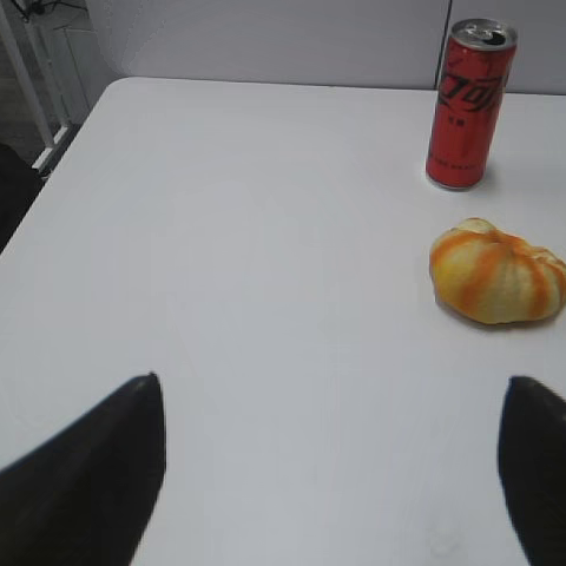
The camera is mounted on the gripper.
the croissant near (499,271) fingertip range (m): 0.305
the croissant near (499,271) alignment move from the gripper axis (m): right by 0.119 and down by 0.070
